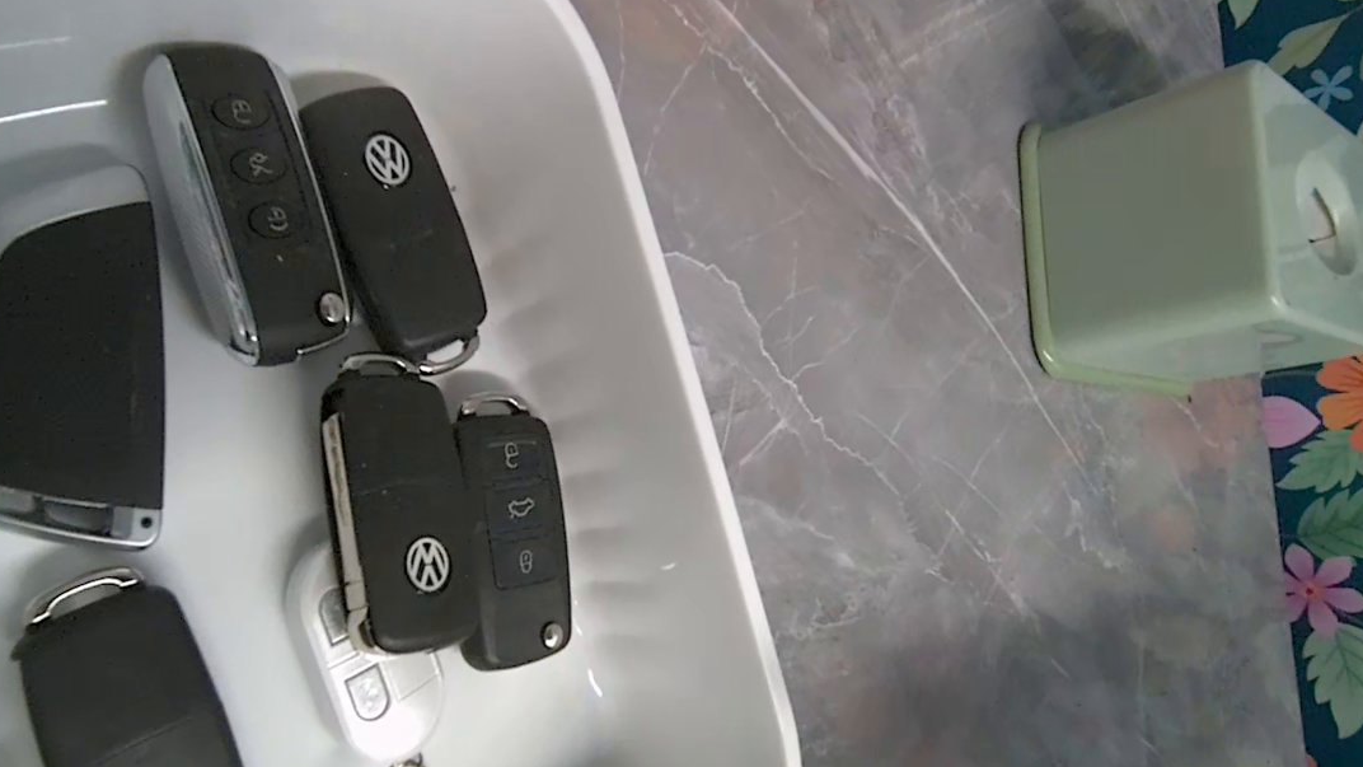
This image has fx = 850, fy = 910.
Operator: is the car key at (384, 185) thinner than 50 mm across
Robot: Yes
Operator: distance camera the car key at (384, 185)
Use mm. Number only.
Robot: 215
